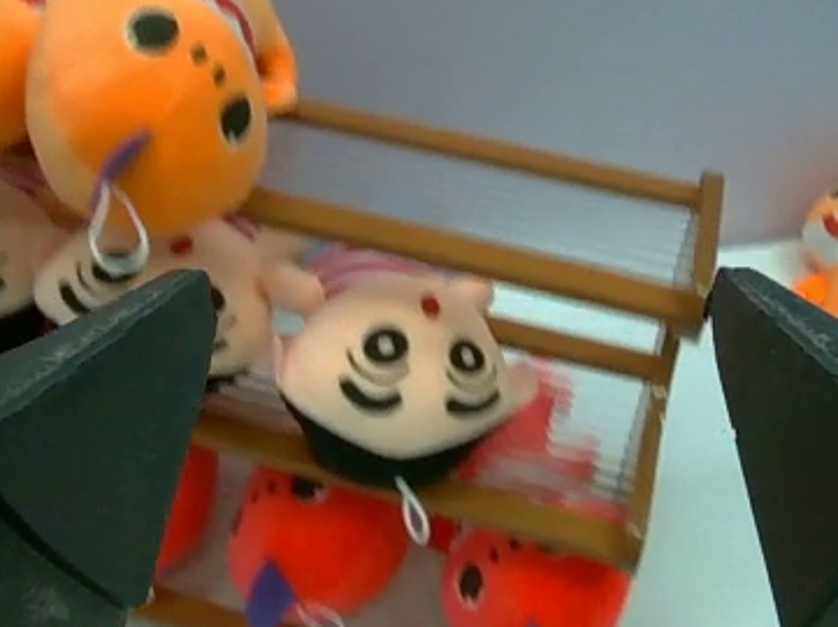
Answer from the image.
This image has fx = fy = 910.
Depth to the purple tag located at (270, 600), please. Answer in cm. Round it. Leave out the unit.
=> 49
Need the left-right offset of the purple tag located at (270, 600) wrt the fingertips. Answer in cm. Round it. Leave out the unit. Count right as positive.
=> -12
